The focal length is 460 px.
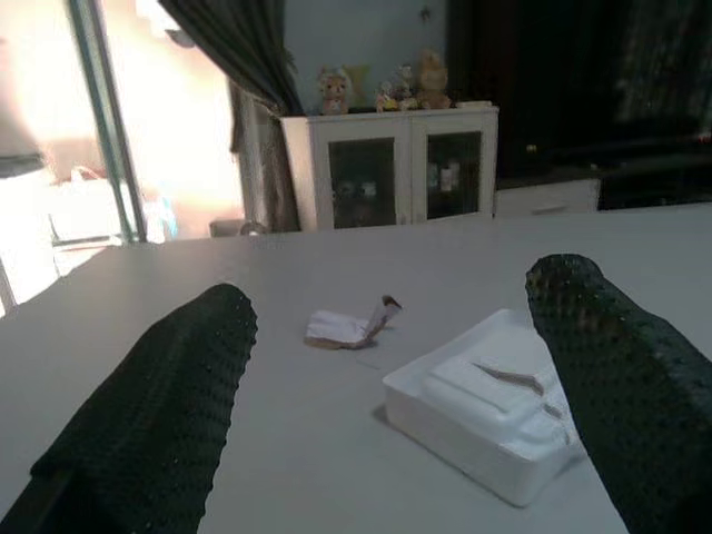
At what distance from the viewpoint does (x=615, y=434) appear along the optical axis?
7.2 centimetres

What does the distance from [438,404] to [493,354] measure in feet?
0.216

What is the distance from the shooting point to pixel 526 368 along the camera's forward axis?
0.303 m

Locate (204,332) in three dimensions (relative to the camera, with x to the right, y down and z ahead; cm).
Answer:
(-2.7, 1.2, 7.7)

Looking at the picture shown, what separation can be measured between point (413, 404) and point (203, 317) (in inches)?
8.92

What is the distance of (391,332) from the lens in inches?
16.44

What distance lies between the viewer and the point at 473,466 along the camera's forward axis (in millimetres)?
253

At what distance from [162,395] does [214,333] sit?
0.018m

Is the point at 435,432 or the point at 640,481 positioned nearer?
the point at 640,481

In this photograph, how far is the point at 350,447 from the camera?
0.918 ft

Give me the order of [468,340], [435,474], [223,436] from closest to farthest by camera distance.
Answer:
[223,436]
[435,474]
[468,340]

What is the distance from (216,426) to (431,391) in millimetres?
224

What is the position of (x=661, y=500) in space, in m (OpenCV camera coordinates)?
(0.042, 0.033, 0.062)

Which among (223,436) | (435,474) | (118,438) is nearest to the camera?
(118,438)

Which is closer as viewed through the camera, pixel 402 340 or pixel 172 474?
pixel 172 474

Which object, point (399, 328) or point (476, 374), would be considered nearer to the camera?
point (476, 374)

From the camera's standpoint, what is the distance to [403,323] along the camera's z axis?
433 millimetres

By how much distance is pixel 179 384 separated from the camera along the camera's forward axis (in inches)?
2.60

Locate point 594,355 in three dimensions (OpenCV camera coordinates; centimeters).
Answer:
(4.1, 1.6, 7.9)

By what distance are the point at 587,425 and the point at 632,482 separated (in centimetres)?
1.3

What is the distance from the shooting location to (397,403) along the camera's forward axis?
29.3cm

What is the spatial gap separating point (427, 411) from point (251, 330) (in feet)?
0.663

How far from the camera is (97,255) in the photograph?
2.317 ft
